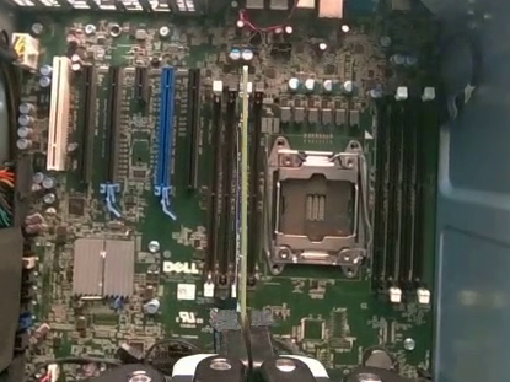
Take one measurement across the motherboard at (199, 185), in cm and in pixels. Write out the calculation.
Real size ≈ 30.3 cm
Edges: (33, 185), (435, 185)
Size in the image = 435 − 33 = 402 px
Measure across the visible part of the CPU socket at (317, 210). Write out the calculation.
Real size ≈ 8.4 cm
Edges: (315, 264), (320, 151)
Size in the image = √((320 − 315)² + (264 − 151)²) = 113 px
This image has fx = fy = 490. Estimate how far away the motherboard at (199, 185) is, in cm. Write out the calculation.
Distance = focal length × real size ÷ size in the image = 490 × 30.3 ÷ 402 = 36.9 cm
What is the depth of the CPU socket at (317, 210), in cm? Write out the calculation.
Distance = focal length × real size ÷ size in the image = 490 × 8.4 ÷ 113 = 36.4 cm
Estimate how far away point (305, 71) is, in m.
0.37
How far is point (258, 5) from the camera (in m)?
0.36
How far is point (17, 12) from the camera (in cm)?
37.6
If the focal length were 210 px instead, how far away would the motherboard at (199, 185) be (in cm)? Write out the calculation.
Distance = focal length × real size ÷ size in the image = 210 × 30.3 ÷ 402 = 15.8 cm
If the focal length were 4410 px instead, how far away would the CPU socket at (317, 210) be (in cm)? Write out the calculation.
Distance = focal length × real size ÷ size in the image = 4410 × 8.4 ÷ 113 = 327.8 cm
